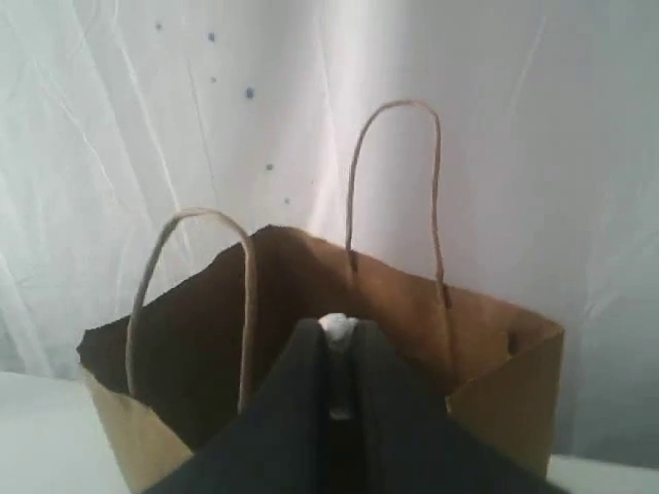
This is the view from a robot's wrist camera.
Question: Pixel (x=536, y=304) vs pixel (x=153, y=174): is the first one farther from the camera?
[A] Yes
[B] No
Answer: [B] No

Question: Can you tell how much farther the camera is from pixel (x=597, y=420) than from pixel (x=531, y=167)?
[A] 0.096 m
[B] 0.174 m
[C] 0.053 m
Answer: [A] 0.096 m

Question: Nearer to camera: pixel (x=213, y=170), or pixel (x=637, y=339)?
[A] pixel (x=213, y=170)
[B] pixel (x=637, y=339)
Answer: [B] pixel (x=637, y=339)

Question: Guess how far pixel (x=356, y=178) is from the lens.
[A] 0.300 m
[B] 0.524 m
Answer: [B] 0.524 m

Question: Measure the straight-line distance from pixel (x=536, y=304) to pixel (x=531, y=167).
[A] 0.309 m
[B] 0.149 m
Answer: [B] 0.149 m

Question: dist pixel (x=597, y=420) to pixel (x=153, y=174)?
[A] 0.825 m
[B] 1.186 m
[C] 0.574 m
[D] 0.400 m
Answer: [C] 0.574 m

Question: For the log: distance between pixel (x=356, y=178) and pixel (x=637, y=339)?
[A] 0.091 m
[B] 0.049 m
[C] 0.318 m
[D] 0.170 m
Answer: [C] 0.318 m

